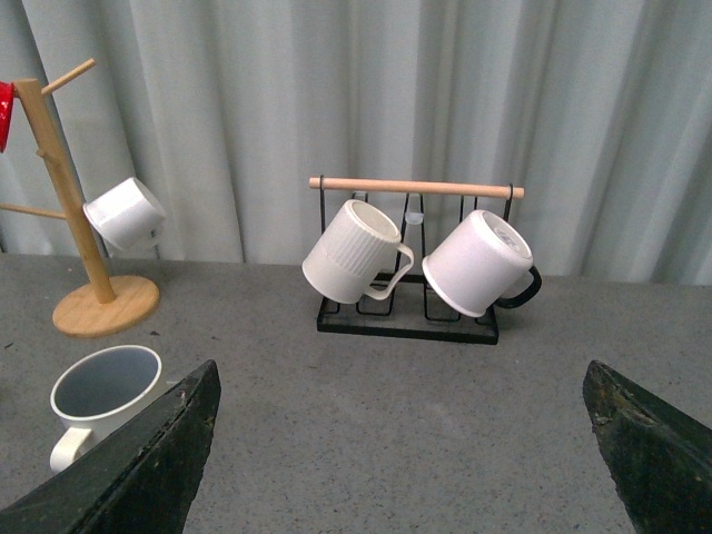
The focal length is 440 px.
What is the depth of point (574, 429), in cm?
42.9
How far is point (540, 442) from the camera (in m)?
0.417
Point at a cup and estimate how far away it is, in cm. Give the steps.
Position in the image: (359, 241)
Endpoints: (331, 299), (389, 219)
Size in pixels = sqrt((389 - 331)^2 + (299 - 219)^2) = 99 px
Real size ≈ 11.5 cm
Distance = focal length * real size / size in pixels = 440 * 11.5 / 99 = 51.1 cm
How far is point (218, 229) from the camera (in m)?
0.687
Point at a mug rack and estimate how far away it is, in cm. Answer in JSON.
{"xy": [414, 312], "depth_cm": 59.3}
